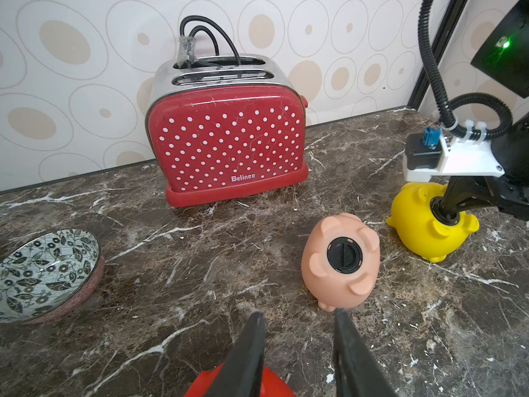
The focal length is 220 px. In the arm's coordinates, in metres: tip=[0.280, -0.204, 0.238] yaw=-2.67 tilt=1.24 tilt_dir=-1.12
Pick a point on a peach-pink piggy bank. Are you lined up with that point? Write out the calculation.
Peach-pink piggy bank: pixel (341, 252)
Going straight down, the gripper lands at: (285, 393)
Gap right in the picture ~ 0.064 m
Gap up in the picture ~ 0.120 m
Picture right, in the arm's axes = (cos(yaw), sin(yaw)) = (cos(-2.67), sin(-2.67)) = (-0.891, -0.454)
Picture up, in the arm's axes = (-sin(yaw), cos(yaw)) = (0.454, -0.891)
Move = gap right * picture right + gap up * picture up = 0.064 * (-0.891, -0.454) + 0.120 * (0.454, -0.891) = (-0.003, -0.136) m
Goal = tip + move = (0.280, -0.204) + (-0.003, -0.136) = (0.277, -0.340) m
Distance to move = sqrt((-0.003)**2 + (-0.136)**2) = 0.136 m
Lined up (within 0.02 m)? 0.136 >= 0.02, so no
